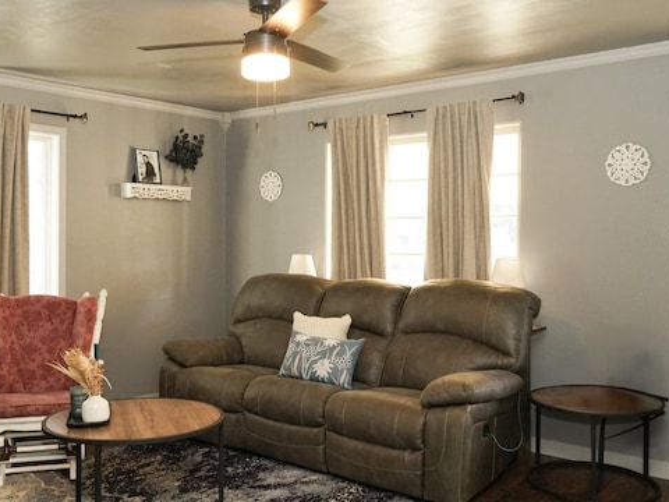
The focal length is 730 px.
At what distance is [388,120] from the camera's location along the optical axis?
214 inches

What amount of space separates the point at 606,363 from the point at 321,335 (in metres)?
1.76

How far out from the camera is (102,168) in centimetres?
554

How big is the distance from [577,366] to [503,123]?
1640mm

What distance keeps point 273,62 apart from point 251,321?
8.82 feet

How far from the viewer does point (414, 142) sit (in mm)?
5413

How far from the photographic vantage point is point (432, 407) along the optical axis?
12.4 ft

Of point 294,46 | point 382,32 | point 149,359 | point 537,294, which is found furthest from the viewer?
point 149,359

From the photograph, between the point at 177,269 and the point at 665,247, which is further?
the point at 177,269

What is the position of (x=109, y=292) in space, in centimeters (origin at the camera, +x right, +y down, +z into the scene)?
(-175, 32, 561)

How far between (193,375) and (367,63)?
2.33 metres

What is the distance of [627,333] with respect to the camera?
14.6 ft

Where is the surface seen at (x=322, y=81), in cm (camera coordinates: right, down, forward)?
(-9, -121, 523)

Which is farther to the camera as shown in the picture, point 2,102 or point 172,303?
point 172,303

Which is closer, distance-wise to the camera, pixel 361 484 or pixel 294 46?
pixel 294 46

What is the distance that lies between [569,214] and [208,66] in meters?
2.50

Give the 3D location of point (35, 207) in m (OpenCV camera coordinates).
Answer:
(-2.19, -0.32, 5.26)

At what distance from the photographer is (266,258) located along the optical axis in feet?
20.6

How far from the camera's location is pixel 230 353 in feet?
17.0

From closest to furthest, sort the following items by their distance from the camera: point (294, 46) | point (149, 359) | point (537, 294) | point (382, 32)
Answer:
point (294, 46) → point (382, 32) → point (537, 294) → point (149, 359)

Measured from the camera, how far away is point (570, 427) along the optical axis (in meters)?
4.64

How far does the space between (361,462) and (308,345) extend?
91 centimetres

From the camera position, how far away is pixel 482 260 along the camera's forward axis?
4.90 metres
